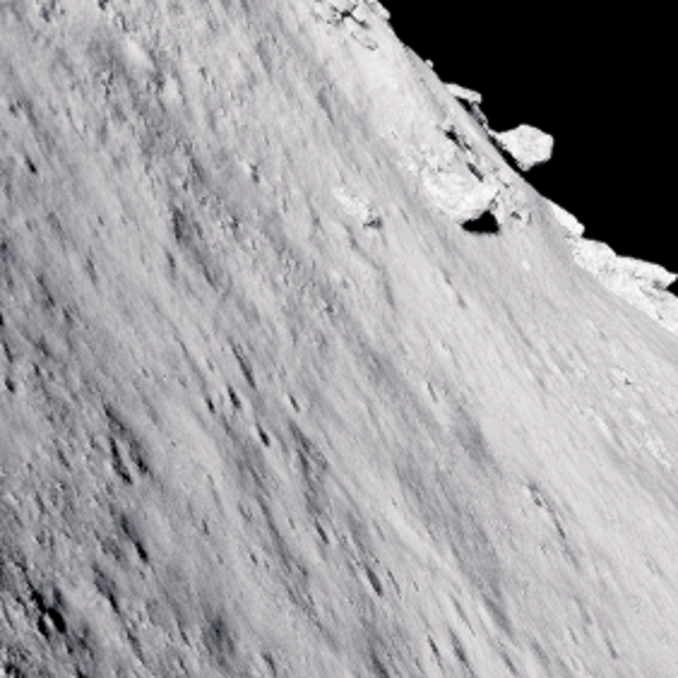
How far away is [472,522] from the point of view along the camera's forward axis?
20047mm

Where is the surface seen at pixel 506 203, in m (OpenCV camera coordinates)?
(8.89, -6.84, 45.21)

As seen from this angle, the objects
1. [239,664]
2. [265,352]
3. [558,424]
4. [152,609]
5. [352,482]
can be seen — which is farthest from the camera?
[558,424]

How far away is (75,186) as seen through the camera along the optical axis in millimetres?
15787

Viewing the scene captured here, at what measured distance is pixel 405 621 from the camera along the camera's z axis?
47.7 feet

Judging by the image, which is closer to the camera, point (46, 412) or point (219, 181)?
point (46, 412)

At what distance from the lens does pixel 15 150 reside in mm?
14712

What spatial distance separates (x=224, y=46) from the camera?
29129mm

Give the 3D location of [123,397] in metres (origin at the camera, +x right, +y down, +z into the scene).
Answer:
(-3.45, 0.98, 12.17)

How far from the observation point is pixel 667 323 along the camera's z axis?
60.3 meters

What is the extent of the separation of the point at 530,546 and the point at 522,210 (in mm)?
28511

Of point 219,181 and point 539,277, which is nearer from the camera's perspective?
point 219,181

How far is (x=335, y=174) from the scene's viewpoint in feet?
101

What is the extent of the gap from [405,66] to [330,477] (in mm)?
32692

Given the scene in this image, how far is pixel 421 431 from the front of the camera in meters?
21.7

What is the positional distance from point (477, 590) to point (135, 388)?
9.89 metres

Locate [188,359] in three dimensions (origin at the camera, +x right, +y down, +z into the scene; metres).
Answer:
(-2.92, 0.46, 14.92)

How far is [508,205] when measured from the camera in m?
45.3

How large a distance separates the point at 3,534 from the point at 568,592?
56.8 feet

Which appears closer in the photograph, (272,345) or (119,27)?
(272,345)

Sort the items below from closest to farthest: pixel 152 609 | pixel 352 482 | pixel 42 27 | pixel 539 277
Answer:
pixel 152 609 → pixel 352 482 → pixel 42 27 → pixel 539 277

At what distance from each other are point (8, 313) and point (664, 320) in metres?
56.9

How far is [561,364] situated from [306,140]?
15004 millimetres
